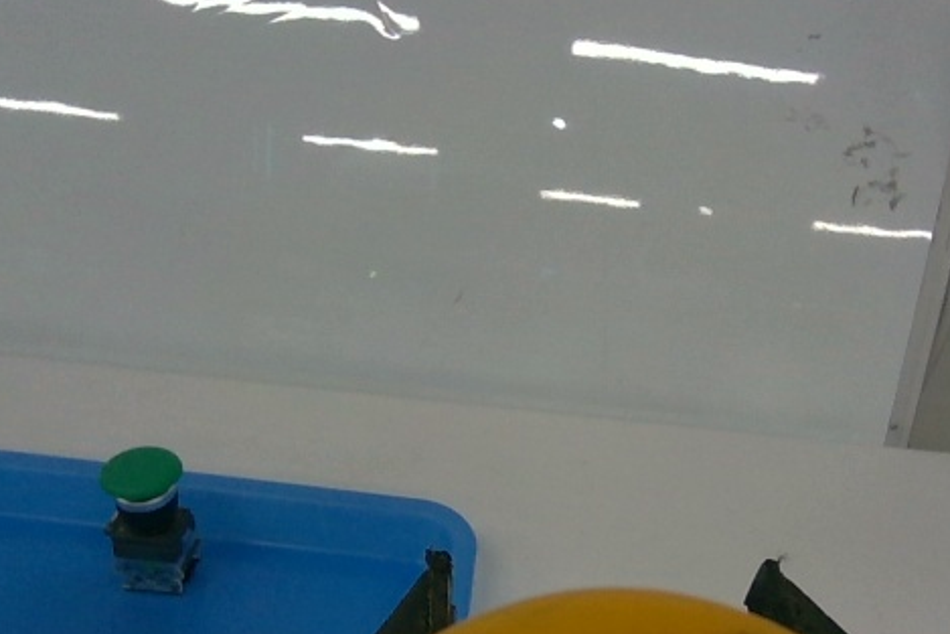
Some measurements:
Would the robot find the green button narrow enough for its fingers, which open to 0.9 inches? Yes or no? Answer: No
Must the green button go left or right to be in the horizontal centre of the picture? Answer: right
